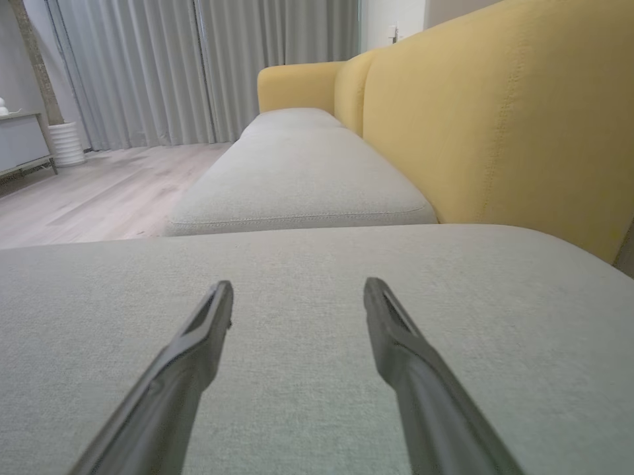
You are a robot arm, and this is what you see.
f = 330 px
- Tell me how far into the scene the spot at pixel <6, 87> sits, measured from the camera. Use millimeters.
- Its depth is about 2508mm.
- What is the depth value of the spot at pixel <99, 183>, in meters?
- About 2.258m from the camera.
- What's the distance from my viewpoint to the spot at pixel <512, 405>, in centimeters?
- 19.8cm or so.
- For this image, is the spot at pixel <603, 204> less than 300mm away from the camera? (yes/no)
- No.
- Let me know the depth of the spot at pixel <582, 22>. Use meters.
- The depth is 0.467m.
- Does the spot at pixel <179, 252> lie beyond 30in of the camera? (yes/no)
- No.
